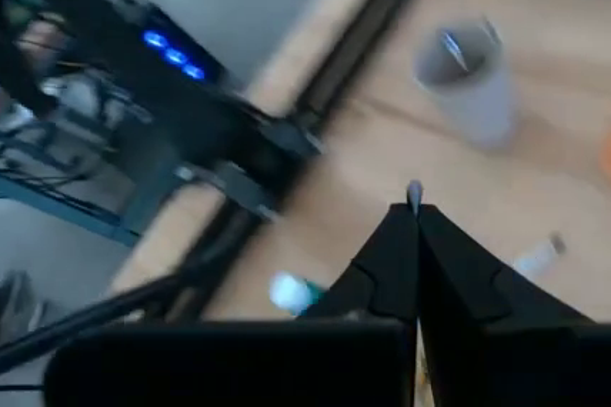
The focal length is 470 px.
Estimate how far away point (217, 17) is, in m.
2.734
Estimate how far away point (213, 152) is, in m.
0.512
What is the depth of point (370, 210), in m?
0.525
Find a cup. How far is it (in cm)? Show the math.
Position in the image: (463, 66)
Edge pixels: (450, 28), (479, 144)
Size in the image = sqrt((479 - 450)**2 + (144 - 28)**2) = 120 px
True size ~ 12.1 cm
Depth = focal length * true size / size in the image = 470 * 12.1 / 120 = 47.4 cm
